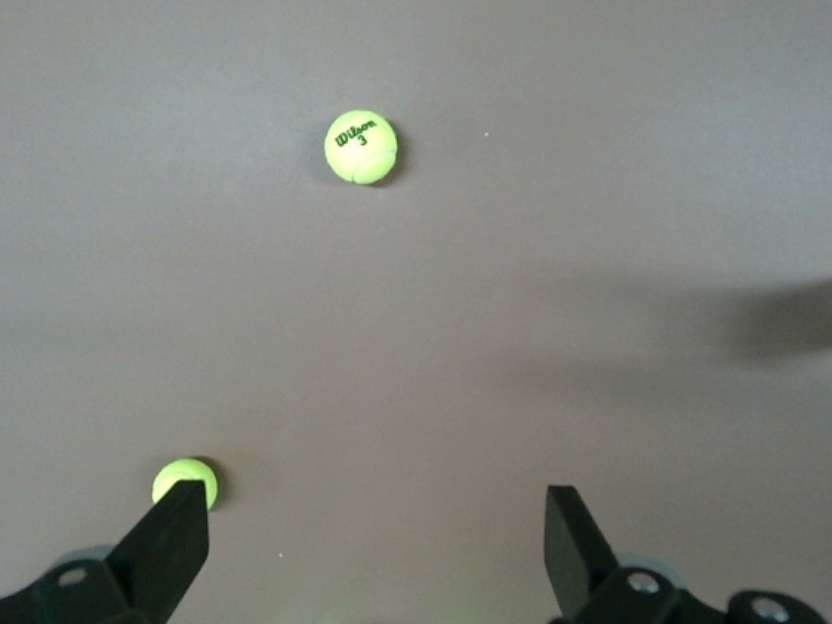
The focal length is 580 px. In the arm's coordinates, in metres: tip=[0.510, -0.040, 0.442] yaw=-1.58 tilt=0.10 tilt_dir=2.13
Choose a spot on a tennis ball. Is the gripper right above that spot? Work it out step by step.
Tennis ball: at (360, 145)
Where the gripper would land: (438, 299)
Offset right in the picture ≈ -0.066 m
Offset up in the picture ≈ 0.151 m
Picture right, in the arm's axes = (cos(yaw), sin(yaw)) = (cos(-1.58), sin(-1.58)) = (-0.009, -1.000)
Picture up, in the arm's axes = (-sin(yaw), cos(yaw)) = (1.000, -0.009)
Move = offset right · picture right + offset up · picture up = -0.066 · (-0.009, -1.000) + 0.151 · (1.000, -0.009) = (0.152, 0.065) m
Target = tip + move = (0.510, -0.040) + (0.152, 0.065) = (0.662, 0.025) m
Distance to move = √(0.152² + 0.065²) = 0.165 m
Lined up (within 0.02 m)? 0.165 ≥ 0.02, so no
